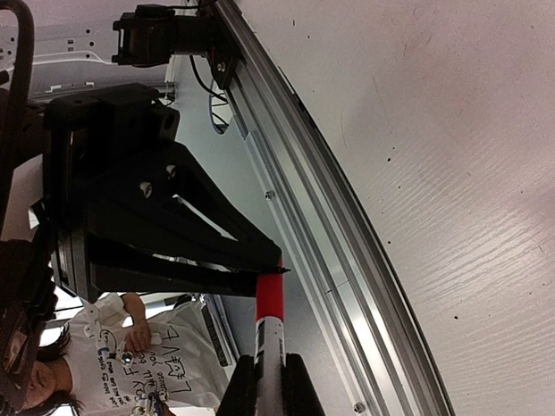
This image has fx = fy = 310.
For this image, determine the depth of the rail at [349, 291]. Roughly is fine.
25 cm
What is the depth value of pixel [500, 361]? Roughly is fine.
14 cm
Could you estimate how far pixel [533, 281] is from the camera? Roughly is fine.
13 cm
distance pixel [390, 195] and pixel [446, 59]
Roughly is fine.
11 cm
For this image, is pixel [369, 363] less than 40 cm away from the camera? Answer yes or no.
yes
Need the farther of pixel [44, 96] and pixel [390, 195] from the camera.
pixel [44, 96]
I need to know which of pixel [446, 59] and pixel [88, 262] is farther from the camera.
pixel [446, 59]
